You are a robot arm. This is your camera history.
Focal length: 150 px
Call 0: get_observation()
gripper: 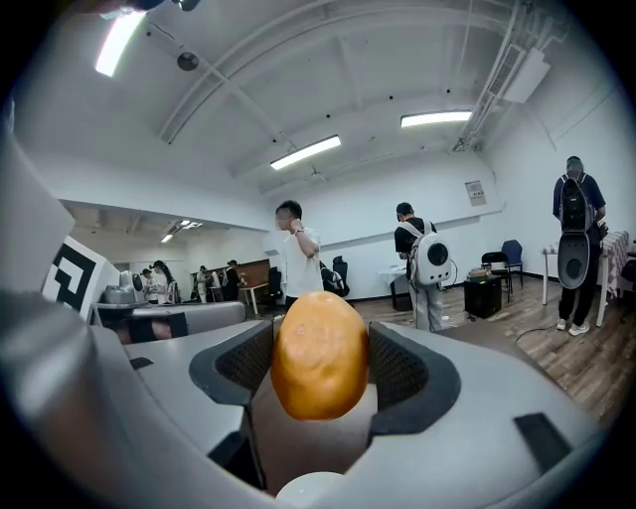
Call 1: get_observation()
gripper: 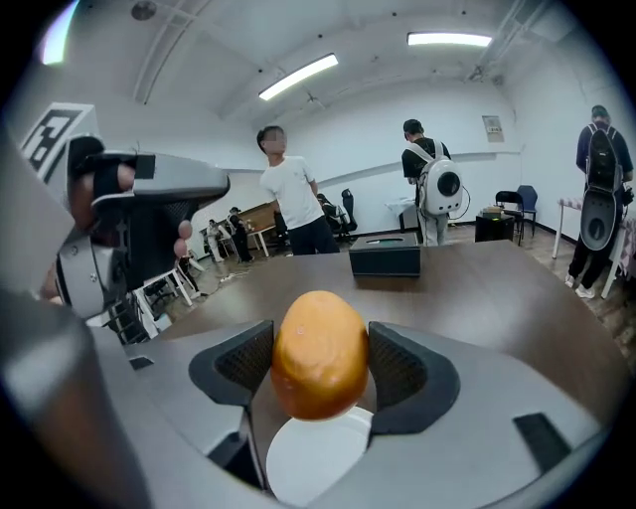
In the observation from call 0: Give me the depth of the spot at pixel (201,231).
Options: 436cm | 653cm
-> 653cm
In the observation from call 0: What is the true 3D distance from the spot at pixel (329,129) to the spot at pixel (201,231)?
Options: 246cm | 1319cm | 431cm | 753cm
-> 753cm
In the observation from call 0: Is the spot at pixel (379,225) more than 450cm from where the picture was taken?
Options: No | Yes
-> No
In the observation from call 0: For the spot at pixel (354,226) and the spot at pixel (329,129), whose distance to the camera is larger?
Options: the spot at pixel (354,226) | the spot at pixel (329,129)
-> the spot at pixel (354,226)
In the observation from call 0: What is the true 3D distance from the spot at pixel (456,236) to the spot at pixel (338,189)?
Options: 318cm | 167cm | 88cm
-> 318cm
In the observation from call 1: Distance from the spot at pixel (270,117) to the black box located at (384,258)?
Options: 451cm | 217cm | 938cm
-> 451cm
